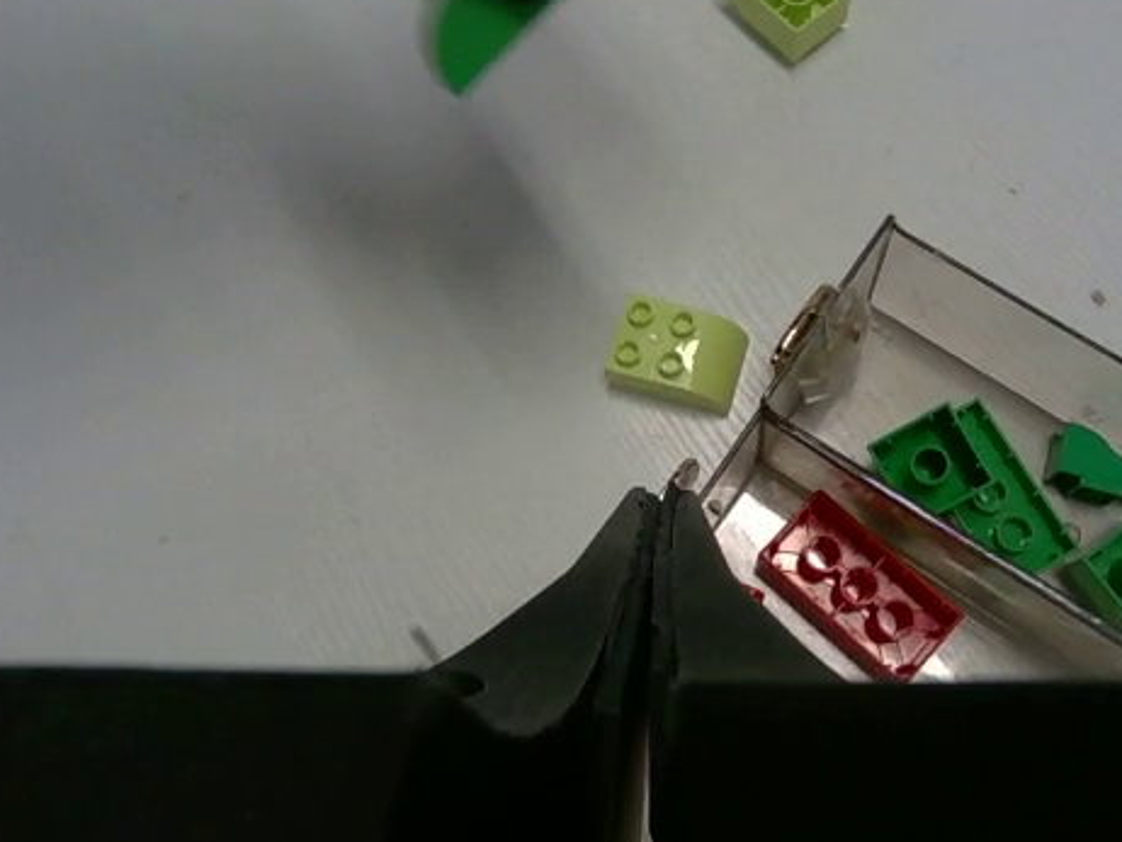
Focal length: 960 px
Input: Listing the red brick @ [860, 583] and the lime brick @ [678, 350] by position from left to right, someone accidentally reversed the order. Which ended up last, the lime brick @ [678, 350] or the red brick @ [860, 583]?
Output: The lime brick.
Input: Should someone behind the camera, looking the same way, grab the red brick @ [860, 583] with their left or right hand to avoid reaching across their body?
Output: Right.
